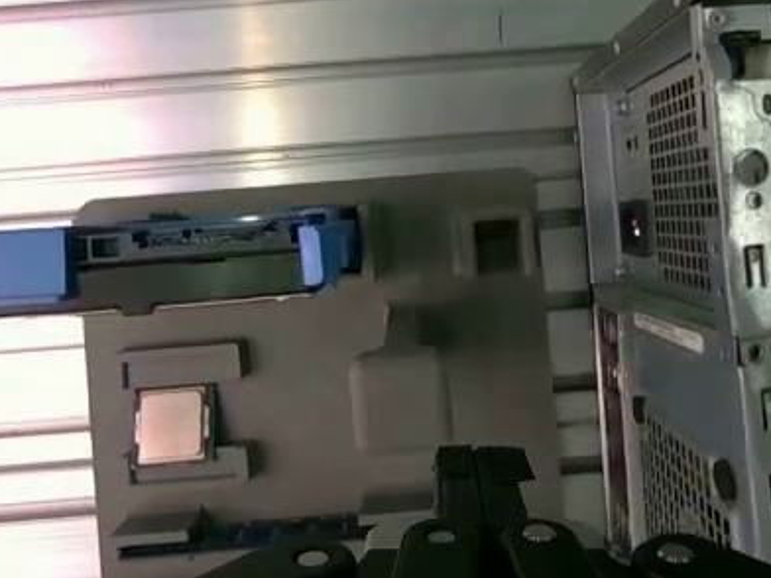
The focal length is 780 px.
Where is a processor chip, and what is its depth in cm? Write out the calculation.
Pixel: (176, 417)
Endpoints: (133, 428), (208, 423)
Span in pixels = sqrt((208 - 133)^2 + (428 - 423)^2) = 75 px
True span: about 3.4 cm
Distance = focal length * true span / span in pixels = 780 * 3.4 / 75 = 35.4 cm
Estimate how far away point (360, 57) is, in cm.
38.2
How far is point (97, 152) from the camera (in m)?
0.378
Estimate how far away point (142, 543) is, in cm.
34.0
